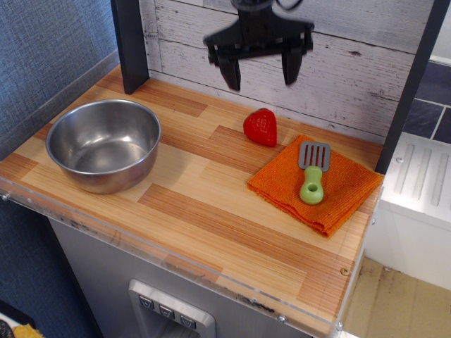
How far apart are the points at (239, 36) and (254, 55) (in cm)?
2.7
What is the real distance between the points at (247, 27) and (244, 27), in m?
0.003
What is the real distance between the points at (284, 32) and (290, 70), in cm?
4.1
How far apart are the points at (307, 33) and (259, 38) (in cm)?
4.5
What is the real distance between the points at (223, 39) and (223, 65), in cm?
2.4
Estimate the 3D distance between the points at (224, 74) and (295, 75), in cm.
7.2
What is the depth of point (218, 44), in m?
0.403
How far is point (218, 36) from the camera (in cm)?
40.8
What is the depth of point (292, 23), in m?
0.401
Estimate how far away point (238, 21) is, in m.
0.414
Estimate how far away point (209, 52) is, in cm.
42.4
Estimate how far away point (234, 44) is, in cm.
40.0
